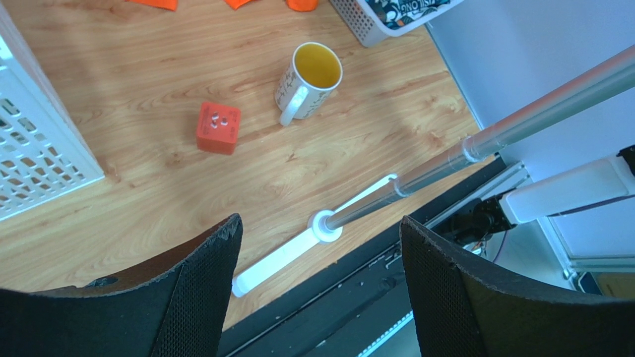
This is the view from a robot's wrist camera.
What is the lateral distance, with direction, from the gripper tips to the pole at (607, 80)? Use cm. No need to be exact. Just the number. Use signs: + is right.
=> +15
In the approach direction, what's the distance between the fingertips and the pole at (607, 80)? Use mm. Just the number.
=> 71
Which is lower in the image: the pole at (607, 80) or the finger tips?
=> the finger tips
